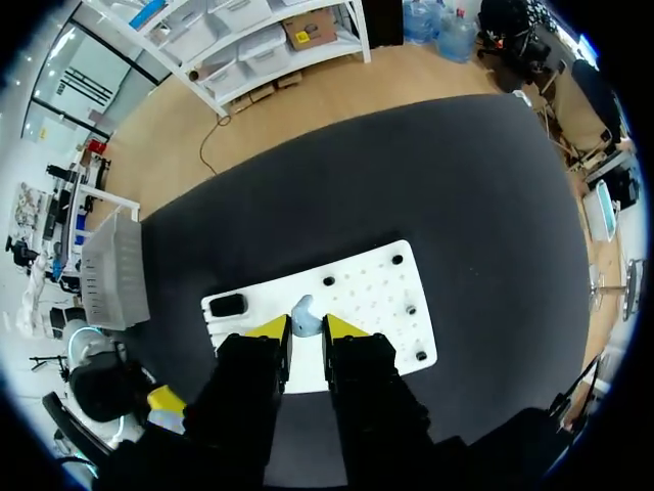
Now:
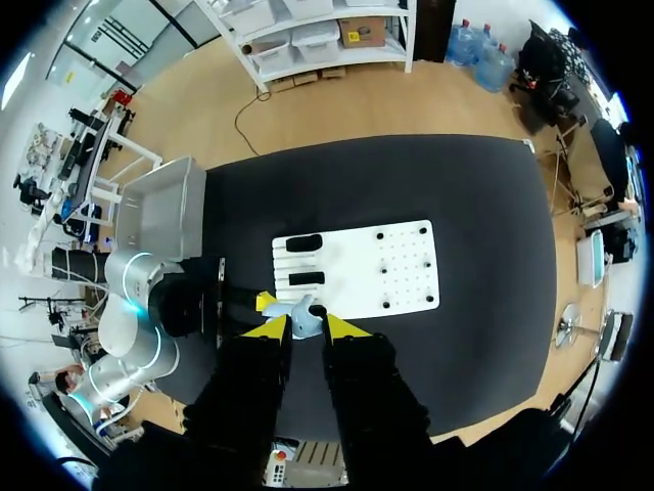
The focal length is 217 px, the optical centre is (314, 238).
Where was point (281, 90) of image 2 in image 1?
[240, 110]
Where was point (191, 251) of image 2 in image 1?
[135, 316]
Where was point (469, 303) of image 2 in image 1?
[483, 344]
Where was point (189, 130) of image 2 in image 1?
[159, 170]
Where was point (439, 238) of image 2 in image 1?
[424, 263]
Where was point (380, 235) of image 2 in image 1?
[329, 280]
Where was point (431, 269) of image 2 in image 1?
[419, 314]
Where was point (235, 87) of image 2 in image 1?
[196, 117]
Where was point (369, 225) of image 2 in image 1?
[311, 267]
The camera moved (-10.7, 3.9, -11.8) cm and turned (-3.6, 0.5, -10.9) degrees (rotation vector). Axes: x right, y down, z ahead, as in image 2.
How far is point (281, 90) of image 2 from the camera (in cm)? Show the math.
Match in image 1: (240, 110)
Lens distortion: too large to triangulate
Depth: about 139.7 cm
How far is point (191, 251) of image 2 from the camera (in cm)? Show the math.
Match in image 1: (135, 316)
Lens distortion: too large to triangulate
Depth: about 41.5 cm
